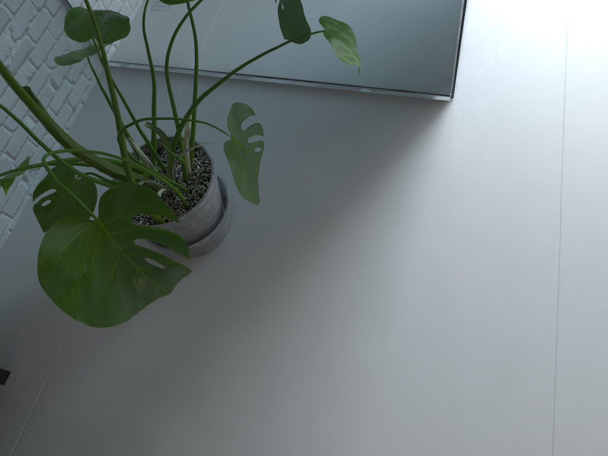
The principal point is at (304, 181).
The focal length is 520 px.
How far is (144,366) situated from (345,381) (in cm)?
58

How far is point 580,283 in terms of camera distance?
1.44m

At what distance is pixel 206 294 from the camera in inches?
62.9

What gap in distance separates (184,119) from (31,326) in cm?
101

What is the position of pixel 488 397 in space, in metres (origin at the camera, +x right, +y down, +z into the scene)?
(0.47, 0.55, 1.34)

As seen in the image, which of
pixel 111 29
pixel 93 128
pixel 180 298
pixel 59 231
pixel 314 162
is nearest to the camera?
pixel 59 231

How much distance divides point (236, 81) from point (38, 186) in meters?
0.89

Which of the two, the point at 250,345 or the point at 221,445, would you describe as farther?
the point at 250,345

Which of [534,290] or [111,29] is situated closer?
[111,29]

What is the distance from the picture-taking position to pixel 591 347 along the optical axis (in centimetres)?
136

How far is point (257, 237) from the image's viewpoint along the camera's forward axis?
1668 mm

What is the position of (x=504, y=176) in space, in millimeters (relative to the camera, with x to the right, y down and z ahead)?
(627, -14, 1642)

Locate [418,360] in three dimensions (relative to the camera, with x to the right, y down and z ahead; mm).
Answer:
(306, 481, 1406)

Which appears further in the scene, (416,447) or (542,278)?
(542,278)

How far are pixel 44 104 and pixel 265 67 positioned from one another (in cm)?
81

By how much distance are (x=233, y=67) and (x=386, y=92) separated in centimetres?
59

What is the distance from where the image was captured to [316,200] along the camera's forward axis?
1.70m

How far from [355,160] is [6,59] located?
119cm

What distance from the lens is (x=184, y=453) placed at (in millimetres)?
1379

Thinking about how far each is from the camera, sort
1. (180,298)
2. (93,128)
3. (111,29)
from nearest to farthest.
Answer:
(111,29), (180,298), (93,128)

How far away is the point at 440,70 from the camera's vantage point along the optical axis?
1713mm

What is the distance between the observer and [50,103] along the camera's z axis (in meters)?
1.92

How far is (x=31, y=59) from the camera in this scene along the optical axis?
1.80m
